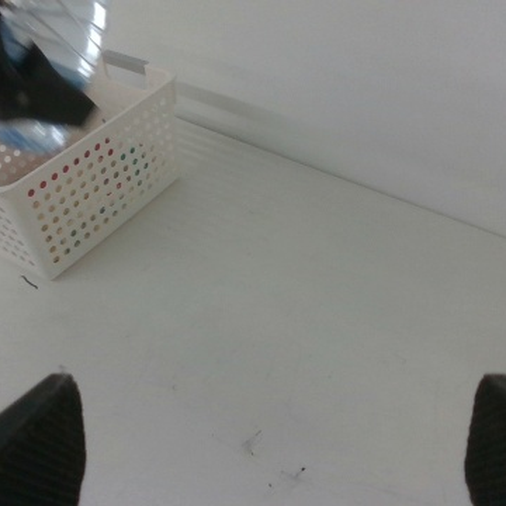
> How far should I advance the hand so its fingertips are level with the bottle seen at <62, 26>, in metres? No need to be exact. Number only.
0.36
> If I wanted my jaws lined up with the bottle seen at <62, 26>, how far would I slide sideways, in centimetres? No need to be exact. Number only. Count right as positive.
-13
